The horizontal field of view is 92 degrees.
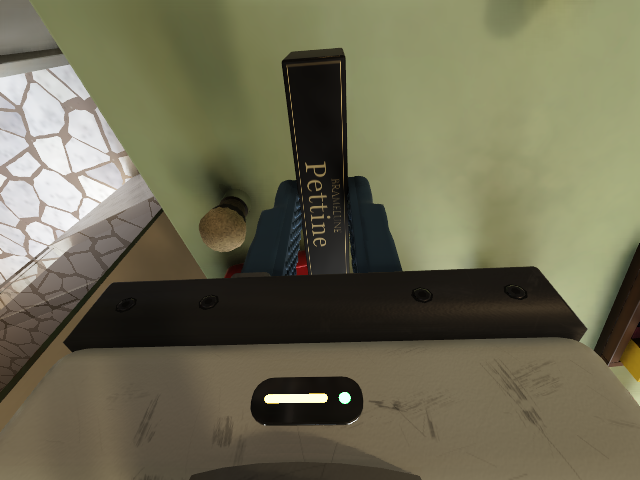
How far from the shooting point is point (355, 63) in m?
0.247

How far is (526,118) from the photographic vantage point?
268mm

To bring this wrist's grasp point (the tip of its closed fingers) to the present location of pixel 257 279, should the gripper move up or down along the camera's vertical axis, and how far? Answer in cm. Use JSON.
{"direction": "down", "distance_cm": 3.4}

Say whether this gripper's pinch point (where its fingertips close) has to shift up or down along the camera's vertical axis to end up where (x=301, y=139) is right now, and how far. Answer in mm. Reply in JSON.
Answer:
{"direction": "up", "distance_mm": 19}

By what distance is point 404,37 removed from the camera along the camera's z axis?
0.236 metres

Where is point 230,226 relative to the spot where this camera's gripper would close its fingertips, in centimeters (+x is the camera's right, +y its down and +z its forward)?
(-8.0, 1.2, 10.4)

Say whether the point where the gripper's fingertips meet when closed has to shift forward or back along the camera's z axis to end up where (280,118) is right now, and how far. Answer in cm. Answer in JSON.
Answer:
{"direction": "forward", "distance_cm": 11.2}

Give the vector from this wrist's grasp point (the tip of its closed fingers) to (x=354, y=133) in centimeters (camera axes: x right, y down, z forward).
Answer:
(2.9, -7.3, 11.8)

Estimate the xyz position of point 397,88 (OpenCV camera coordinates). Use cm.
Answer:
(6.5, -12.6, 25.7)

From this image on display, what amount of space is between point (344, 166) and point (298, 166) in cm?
2.1

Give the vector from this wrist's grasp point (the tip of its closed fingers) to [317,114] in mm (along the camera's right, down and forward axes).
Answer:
(-3, -28, -37)

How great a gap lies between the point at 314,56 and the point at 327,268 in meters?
0.104

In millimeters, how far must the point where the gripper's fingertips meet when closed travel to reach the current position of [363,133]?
143

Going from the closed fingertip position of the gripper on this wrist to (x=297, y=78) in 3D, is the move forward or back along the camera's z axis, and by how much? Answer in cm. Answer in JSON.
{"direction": "back", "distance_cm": 4.4}

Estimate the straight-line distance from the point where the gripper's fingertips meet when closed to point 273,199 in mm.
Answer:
170

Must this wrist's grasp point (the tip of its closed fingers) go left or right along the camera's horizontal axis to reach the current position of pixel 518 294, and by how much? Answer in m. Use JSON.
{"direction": "right", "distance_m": 0.042}

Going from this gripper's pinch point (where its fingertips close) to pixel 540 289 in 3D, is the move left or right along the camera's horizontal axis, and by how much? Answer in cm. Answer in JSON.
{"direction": "right", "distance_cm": 4.8}

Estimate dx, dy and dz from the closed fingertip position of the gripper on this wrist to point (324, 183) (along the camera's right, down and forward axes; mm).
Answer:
(0, -3, -19)

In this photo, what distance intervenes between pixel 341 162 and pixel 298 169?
2.0cm

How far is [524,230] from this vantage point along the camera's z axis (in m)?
0.336
